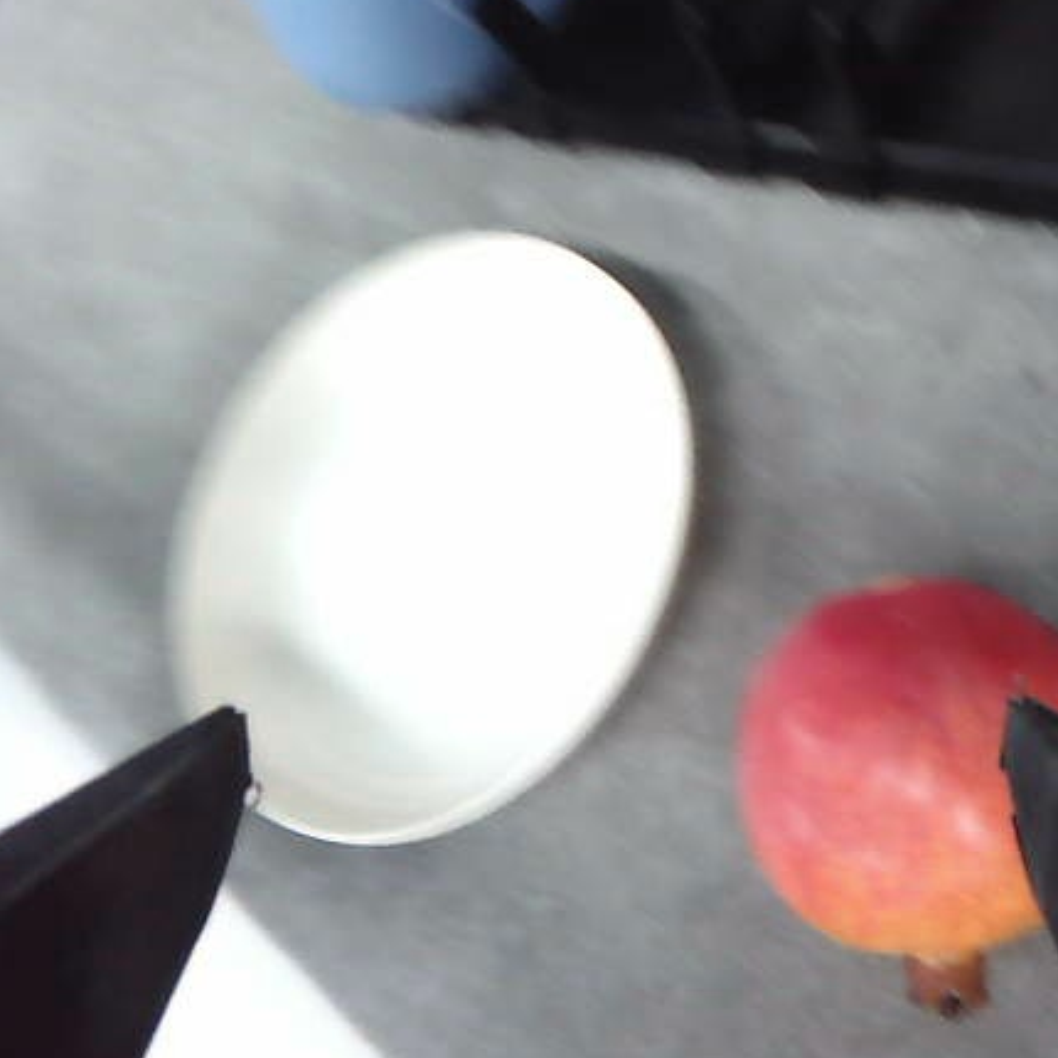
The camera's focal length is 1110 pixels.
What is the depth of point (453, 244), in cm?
38.6
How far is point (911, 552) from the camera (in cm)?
29.7
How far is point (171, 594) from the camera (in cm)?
43.6
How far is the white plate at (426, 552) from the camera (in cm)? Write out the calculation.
Actual size ≈ 19.8 cm
Edge pixels: (276, 820), (582, 258)
Size in pixels = √((582 - 276)² + (820 - 258)²) = 640 px
Depth = focal length · actual size / size in pixels = 1110 · 19.8 / 640 = 34.3 cm
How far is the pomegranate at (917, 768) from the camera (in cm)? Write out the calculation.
Actual size ≈ 7.6 cm
Edge pixels: (810, 920), (1028, 613)
Size in pixels = √((1028 - 810)² + (920 - 613)²) = 377 px
Depth = focal length · actual size / size in pixels = 1110 · 7.6 / 377 = 22.4 cm
